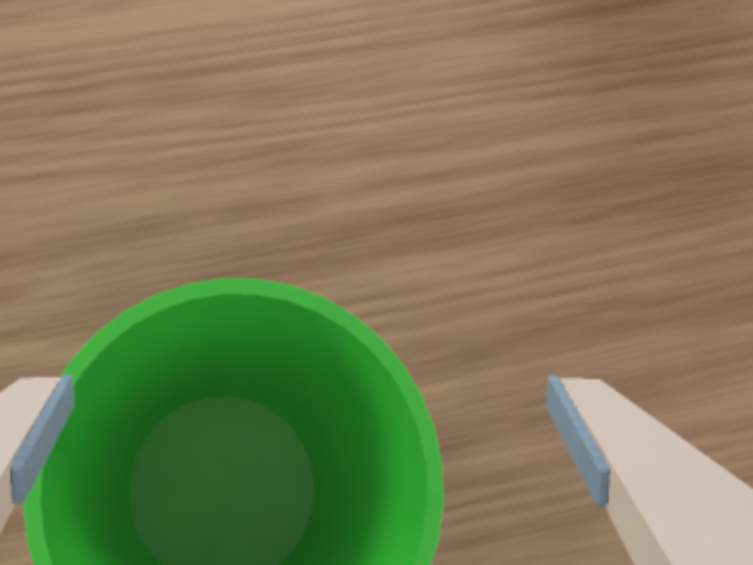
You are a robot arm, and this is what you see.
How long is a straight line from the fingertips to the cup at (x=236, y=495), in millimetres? 129
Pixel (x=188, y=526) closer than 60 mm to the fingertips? No.
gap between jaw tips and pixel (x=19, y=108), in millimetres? 173
